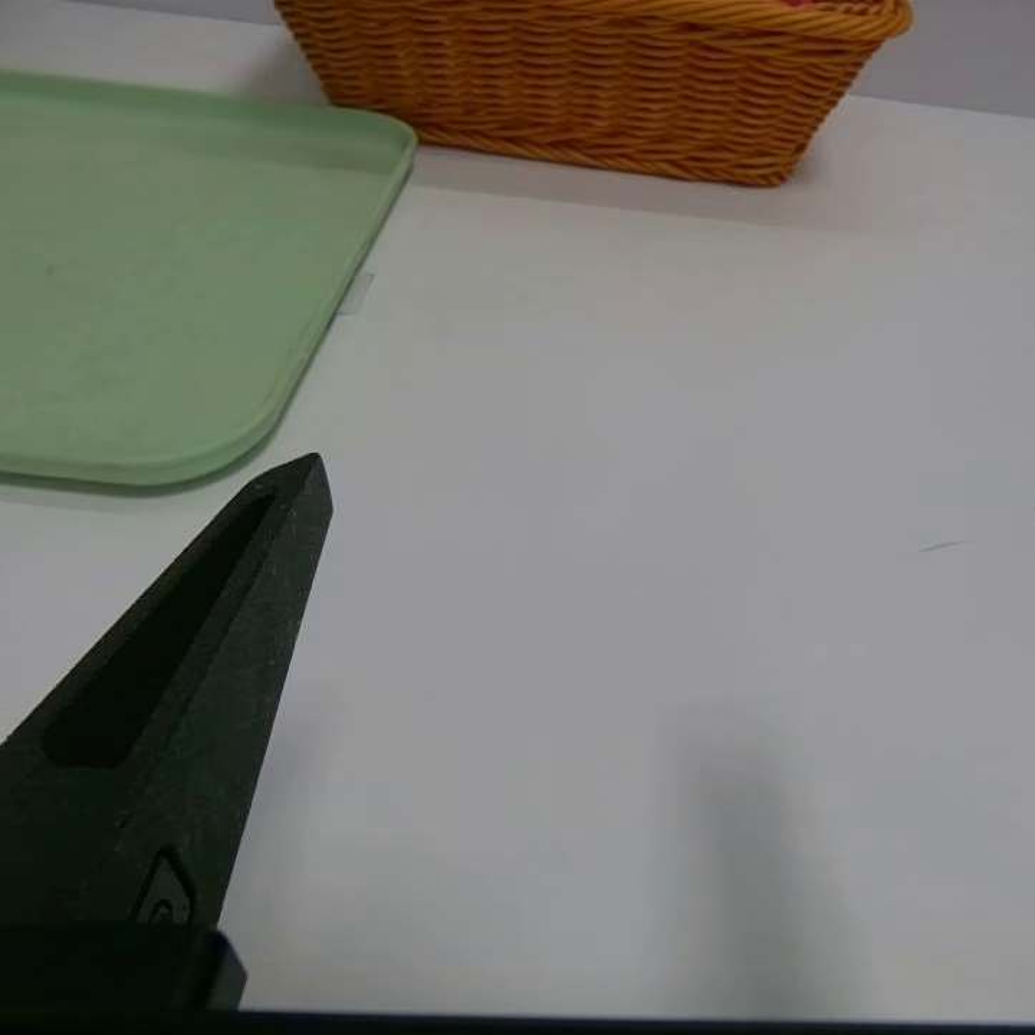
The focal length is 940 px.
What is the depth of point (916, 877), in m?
0.20
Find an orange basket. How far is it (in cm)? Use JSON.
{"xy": [670, 88], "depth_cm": 40.6}
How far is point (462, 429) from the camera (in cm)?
29.2
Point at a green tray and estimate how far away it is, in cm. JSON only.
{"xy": [17, 263], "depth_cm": 33.4}
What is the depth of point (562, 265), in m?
0.38
